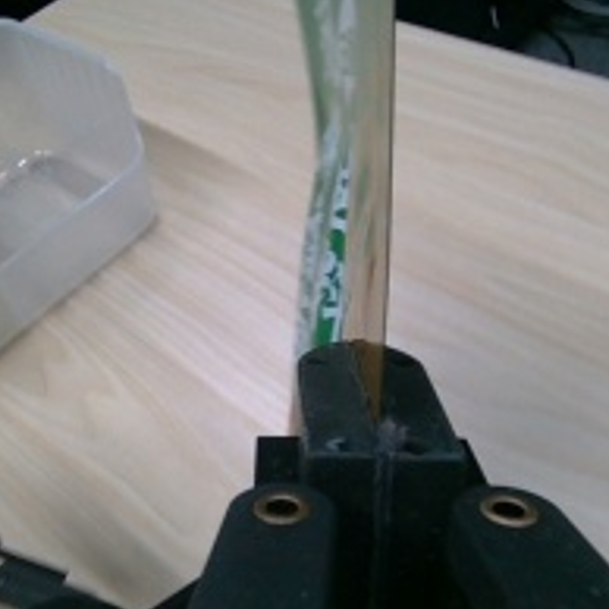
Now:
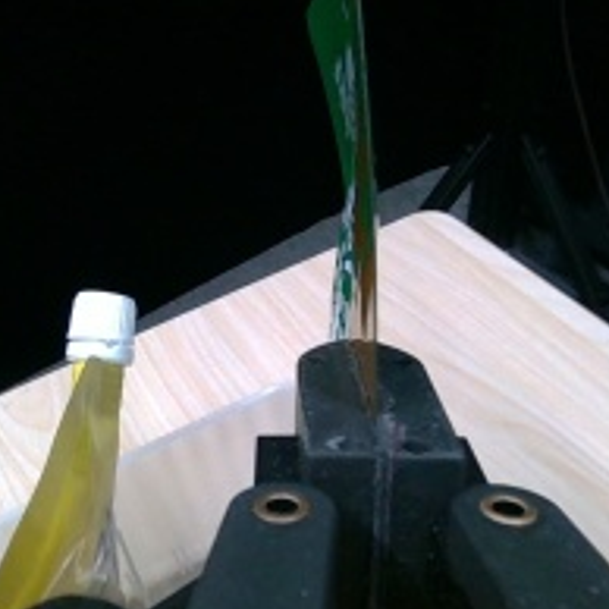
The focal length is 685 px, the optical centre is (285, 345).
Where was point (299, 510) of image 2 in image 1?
on the gripper
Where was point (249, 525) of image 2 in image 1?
on the gripper
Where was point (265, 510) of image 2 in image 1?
on the gripper
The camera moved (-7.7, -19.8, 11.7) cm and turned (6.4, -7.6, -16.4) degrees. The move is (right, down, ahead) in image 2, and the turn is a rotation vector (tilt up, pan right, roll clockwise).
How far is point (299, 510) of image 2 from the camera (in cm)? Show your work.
In image 1: it moves with the camera, so can't triangulate
Depth by eye ~ 7.1 cm
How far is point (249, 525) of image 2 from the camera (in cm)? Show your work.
In image 1: it moves with the camera, so can't triangulate
Depth by eye ~ 6.8 cm
